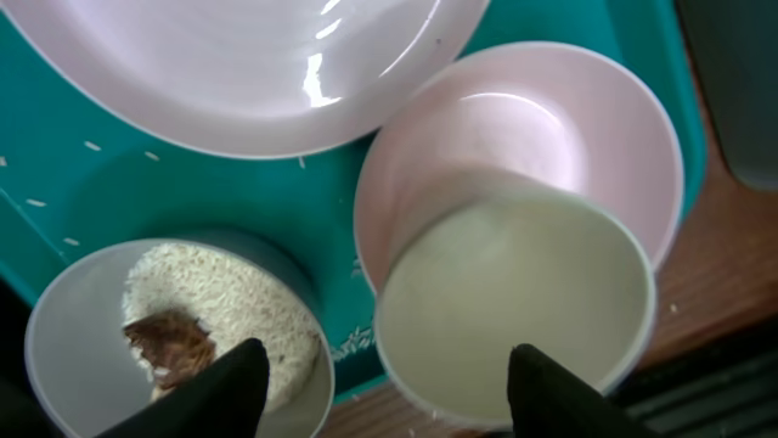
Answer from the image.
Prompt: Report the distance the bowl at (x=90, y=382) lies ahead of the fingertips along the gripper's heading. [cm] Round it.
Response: 5 cm

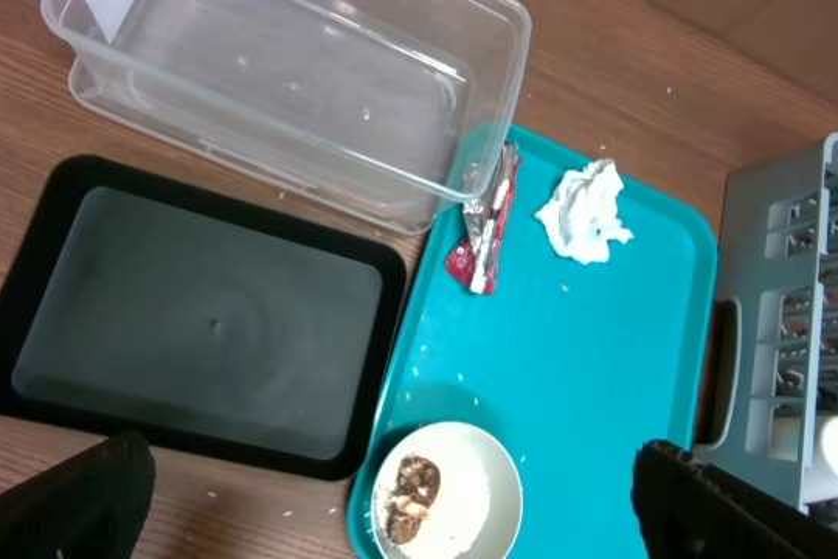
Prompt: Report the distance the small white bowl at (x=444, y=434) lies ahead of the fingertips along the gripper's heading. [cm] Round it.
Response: 24 cm

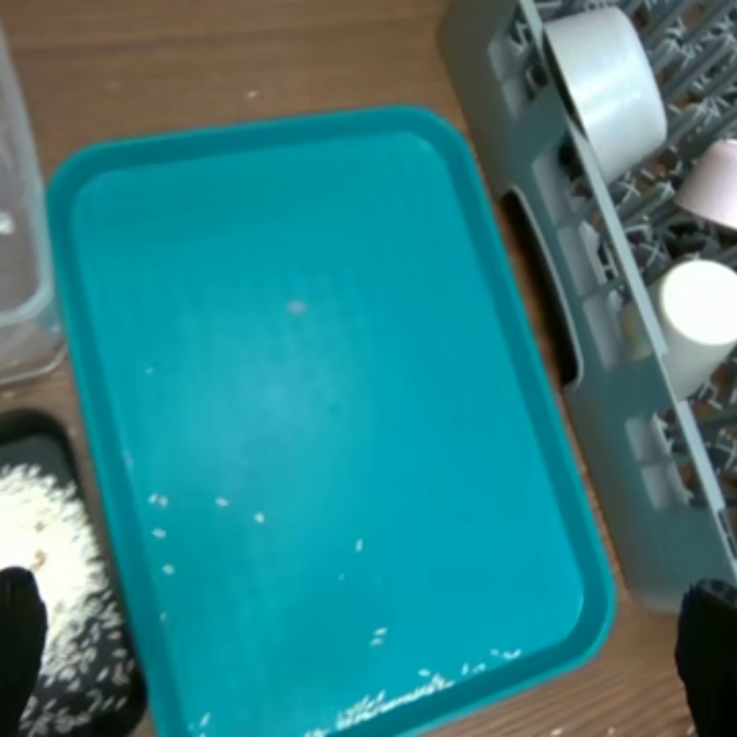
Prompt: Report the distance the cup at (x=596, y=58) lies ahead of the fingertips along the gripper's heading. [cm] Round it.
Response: 39 cm

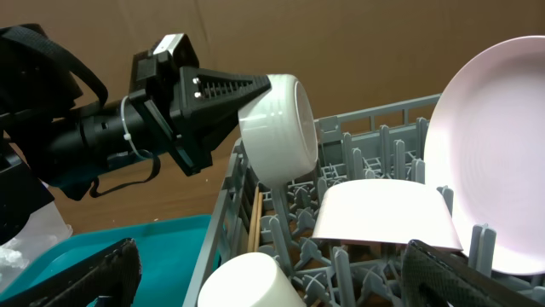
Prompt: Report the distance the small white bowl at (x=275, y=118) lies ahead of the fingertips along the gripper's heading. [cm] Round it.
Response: 15 cm

